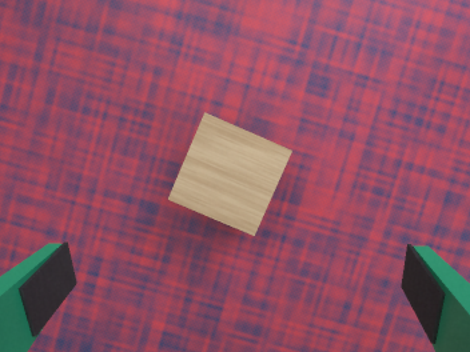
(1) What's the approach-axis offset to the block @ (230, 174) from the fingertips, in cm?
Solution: 7.8 centimeters
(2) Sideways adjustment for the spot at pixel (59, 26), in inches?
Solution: 4.8 inches left
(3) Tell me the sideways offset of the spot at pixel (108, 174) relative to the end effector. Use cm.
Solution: 9.3 centimeters left
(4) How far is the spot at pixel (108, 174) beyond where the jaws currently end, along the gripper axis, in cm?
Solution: 12.0 centimeters
